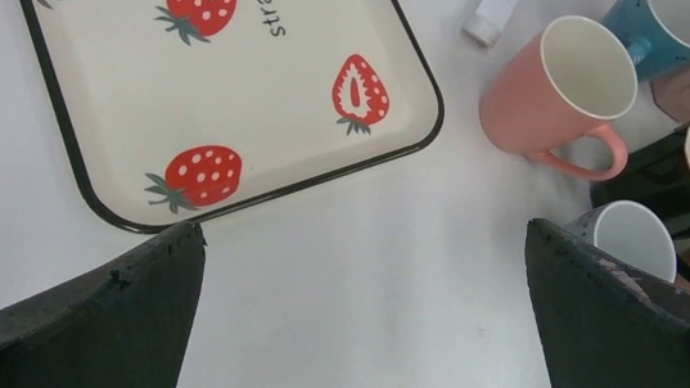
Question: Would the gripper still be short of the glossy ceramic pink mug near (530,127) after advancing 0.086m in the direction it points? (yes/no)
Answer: Yes.

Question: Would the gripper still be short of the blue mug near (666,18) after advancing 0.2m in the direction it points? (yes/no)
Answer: Yes.

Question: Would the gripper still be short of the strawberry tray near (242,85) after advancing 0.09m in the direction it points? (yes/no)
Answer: Yes.

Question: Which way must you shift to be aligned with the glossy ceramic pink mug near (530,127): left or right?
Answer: Hmm, right.

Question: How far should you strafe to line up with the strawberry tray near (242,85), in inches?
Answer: It's 3.5in to the left.

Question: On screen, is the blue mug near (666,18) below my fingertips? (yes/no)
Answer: No.

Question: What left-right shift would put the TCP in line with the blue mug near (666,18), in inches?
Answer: 9.8in to the right, roughly.

